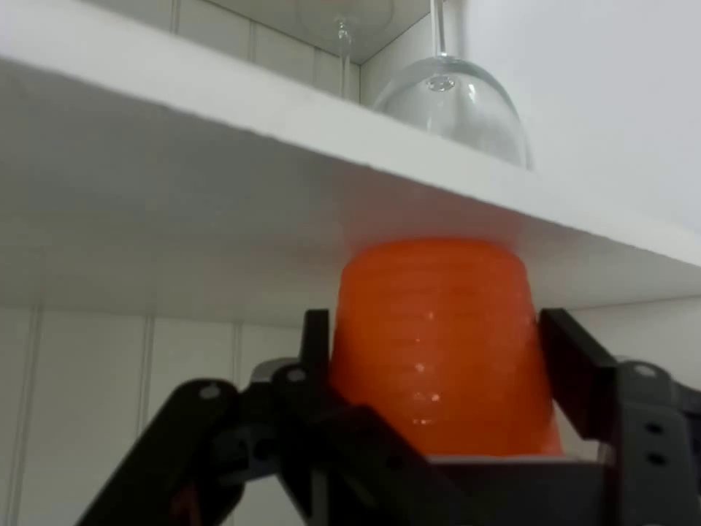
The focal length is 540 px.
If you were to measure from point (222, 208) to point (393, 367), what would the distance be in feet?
0.193

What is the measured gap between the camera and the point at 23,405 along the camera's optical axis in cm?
30.7

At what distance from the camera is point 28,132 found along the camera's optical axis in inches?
3.57

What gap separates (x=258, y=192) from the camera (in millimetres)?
120

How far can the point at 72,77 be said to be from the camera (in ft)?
0.243

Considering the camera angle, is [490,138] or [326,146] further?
[490,138]

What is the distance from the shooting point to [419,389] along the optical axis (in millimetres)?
132

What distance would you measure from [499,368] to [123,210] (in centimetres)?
10.2

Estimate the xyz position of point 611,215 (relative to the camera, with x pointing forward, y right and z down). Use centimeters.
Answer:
(15.9, 7.6, -1.4)

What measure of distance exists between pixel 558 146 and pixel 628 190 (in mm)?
51

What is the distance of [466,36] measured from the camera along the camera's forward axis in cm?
38.1

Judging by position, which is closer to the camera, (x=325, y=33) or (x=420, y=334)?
(x=420, y=334)

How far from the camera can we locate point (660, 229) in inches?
7.00

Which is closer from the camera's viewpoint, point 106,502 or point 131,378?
point 106,502

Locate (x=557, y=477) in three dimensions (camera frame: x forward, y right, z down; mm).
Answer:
(91, 35, 36)

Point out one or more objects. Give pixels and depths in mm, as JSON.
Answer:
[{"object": "orange cup", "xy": [442, 344], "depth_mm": 136}, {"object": "shelf board", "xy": [83, 205], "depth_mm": 131}]

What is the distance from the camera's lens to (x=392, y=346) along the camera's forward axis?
0.457 feet
